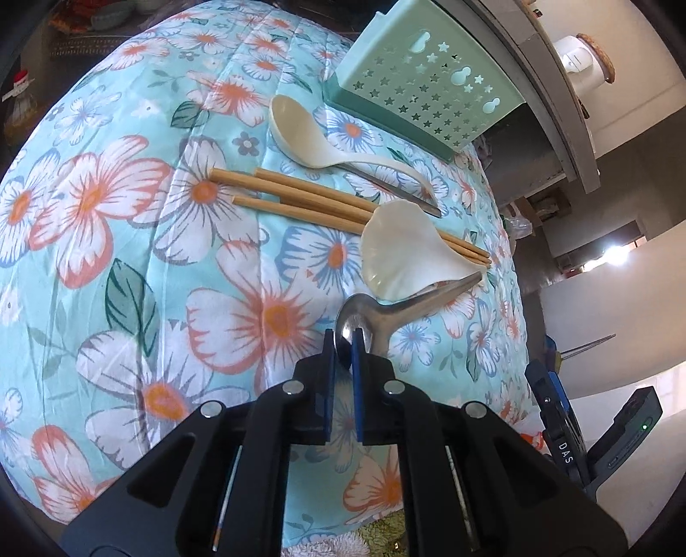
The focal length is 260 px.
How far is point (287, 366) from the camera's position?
105 mm

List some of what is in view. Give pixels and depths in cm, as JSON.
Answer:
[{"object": "green star-punched utensil holder", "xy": [422, 81], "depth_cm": 20.0}, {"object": "cream ladle", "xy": [299, 133], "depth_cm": 15.5}, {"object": "white shell-shaped scoop", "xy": [396, 253], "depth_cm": 16.6}, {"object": "steel spoon", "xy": [403, 306], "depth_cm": 16.2}]

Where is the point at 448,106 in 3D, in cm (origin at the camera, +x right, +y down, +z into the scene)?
(11.3, -18.2, 22.9)

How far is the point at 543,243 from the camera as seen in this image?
3512mm

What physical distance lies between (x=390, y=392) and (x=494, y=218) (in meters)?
0.387

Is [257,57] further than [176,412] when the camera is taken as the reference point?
Yes

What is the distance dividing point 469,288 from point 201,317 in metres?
0.208

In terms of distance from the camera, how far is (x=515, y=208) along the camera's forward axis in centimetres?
88.7

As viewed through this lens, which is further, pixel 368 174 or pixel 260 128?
pixel 368 174

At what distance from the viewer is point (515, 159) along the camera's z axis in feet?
2.005

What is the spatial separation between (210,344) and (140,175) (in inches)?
3.34

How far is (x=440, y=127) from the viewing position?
10.16 inches

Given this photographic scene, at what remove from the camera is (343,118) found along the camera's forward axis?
21.0 centimetres

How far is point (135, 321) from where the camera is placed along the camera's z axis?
7.4cm

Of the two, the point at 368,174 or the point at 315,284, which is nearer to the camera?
the point at 315,284

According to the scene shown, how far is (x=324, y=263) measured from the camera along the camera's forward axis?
142mm

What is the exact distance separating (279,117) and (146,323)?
0.433 ft

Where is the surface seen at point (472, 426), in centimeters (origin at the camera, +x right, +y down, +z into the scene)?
(3.6, 4.3, 5.8)
